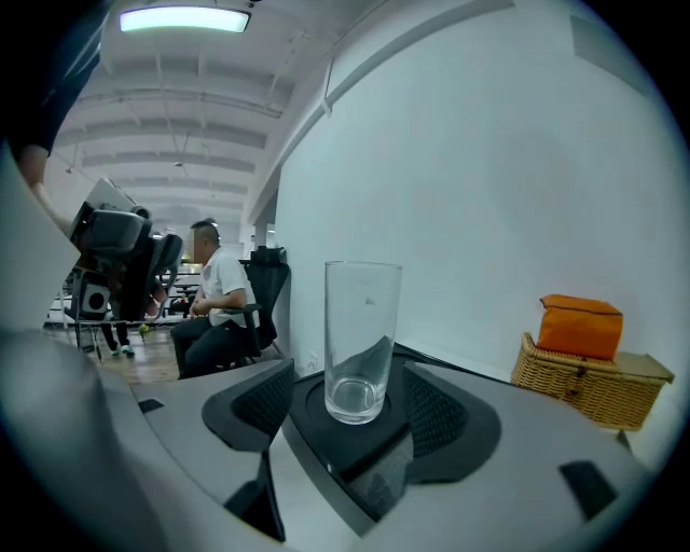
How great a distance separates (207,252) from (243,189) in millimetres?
5413

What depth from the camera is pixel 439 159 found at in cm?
36.1

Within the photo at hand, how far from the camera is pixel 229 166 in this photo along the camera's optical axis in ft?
10.584

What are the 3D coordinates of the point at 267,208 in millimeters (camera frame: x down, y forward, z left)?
(-1521, 3240, 1719)

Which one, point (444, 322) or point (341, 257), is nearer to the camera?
point (444, 322)

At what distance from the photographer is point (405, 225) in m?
0.463

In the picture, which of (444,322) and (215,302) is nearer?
(444,322)

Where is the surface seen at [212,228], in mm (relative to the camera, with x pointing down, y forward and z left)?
(-296, 795, 796)

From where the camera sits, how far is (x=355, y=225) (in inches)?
25.27

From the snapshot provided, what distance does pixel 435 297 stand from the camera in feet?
1.302

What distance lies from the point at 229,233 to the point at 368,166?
24.082 feet

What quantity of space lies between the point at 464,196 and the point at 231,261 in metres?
1.077

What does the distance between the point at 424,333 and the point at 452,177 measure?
431 millimetres

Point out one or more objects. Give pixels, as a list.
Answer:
- cup (361, 340)

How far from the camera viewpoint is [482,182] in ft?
0.937

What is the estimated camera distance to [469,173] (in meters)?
0.306

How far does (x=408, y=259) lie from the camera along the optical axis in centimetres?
46.2

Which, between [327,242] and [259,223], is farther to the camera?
[259,223]
